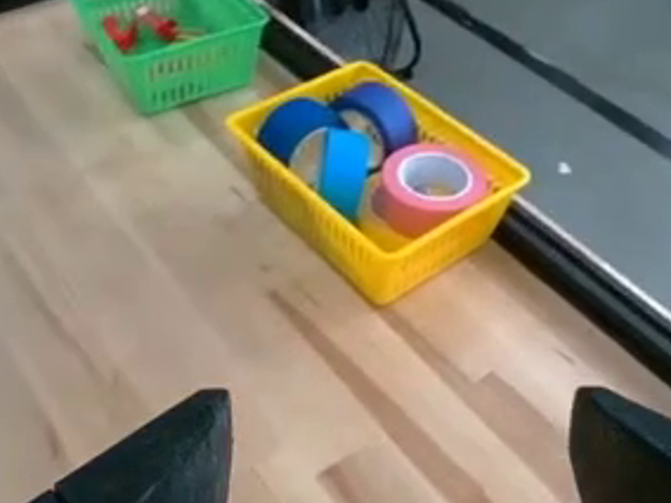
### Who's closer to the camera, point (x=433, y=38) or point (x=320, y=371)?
Point (x=320, y=371)

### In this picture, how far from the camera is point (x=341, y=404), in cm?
39.1 cm

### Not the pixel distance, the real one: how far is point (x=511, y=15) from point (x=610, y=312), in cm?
220.4 cm

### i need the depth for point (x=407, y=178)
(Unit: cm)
44.9 cm

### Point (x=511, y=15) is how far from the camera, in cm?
244.4 cm

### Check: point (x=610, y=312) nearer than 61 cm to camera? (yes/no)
Yes

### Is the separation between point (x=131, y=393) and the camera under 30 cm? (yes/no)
No

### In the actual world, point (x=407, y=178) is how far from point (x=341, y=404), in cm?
14.0 cm

